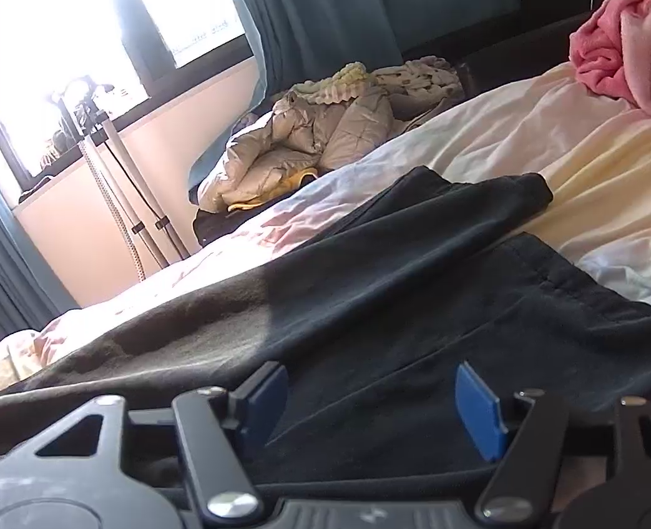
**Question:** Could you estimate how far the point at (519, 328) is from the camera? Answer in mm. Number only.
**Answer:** 303

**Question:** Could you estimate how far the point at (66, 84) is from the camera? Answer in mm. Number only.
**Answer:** 1267

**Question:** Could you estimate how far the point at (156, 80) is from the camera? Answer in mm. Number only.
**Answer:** 1727

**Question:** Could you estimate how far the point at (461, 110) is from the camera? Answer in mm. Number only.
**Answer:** 686

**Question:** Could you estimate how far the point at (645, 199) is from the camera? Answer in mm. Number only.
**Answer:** 363

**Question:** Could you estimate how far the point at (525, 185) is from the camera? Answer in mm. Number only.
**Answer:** 412

